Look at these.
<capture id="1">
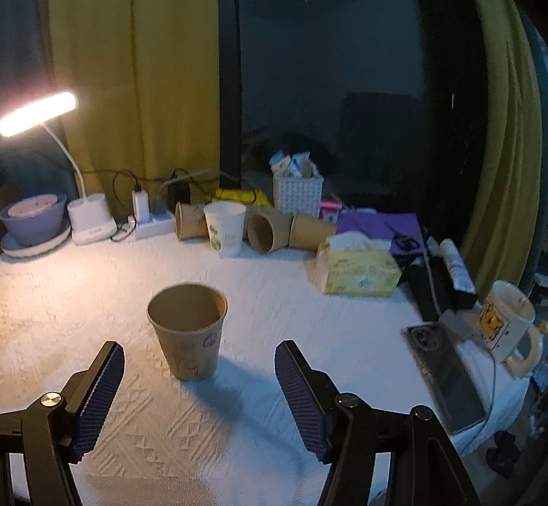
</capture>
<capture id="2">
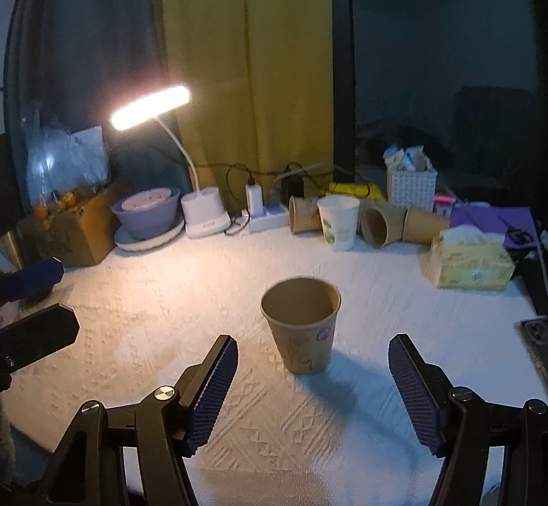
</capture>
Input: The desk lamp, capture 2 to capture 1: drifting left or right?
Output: Left
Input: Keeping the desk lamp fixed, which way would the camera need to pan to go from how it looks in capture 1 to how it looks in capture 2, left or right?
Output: Left
